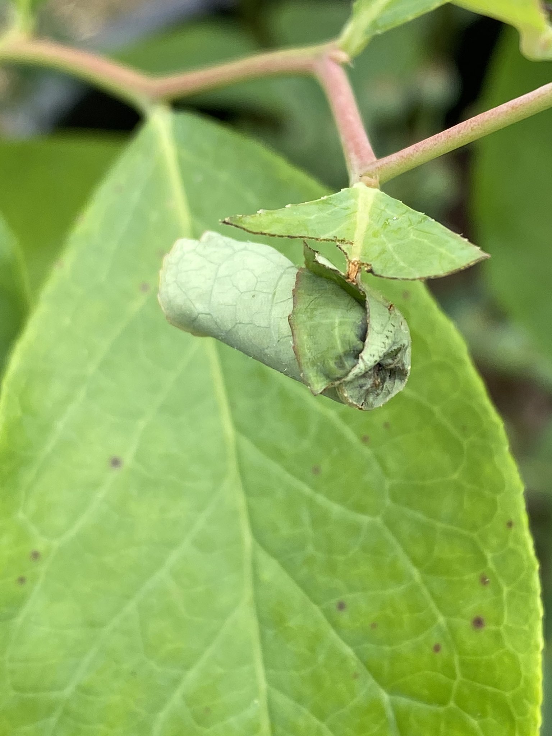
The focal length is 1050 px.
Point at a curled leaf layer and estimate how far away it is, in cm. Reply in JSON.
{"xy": [289, 316], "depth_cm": 6.6}
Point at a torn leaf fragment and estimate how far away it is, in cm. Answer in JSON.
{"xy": [369, 234], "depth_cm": 6.8}
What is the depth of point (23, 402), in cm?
9.7
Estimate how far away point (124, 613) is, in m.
0.093
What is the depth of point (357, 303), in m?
0.068
